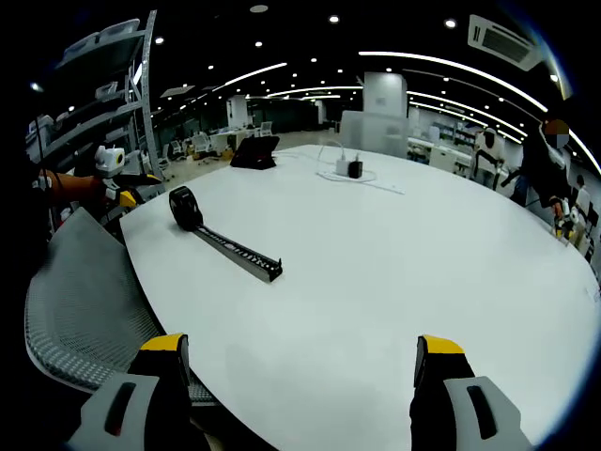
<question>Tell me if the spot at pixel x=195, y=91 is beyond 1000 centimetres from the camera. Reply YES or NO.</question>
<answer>NO</answer>
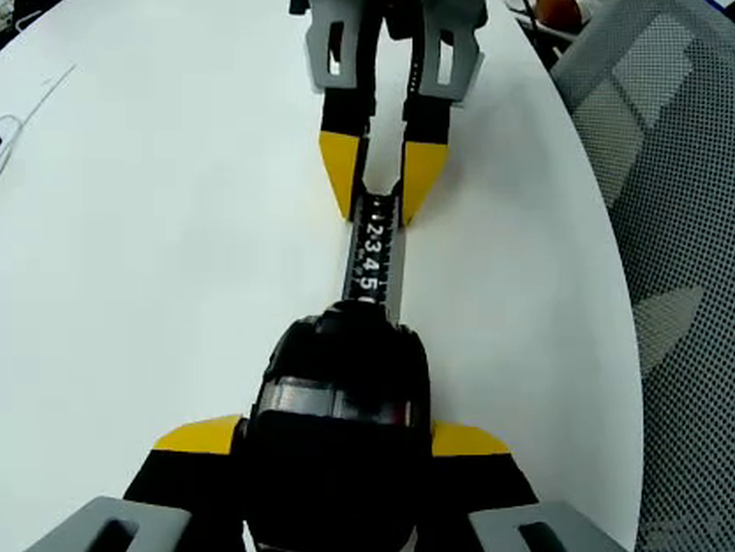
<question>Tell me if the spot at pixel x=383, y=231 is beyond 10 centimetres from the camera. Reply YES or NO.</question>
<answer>YES</answer>
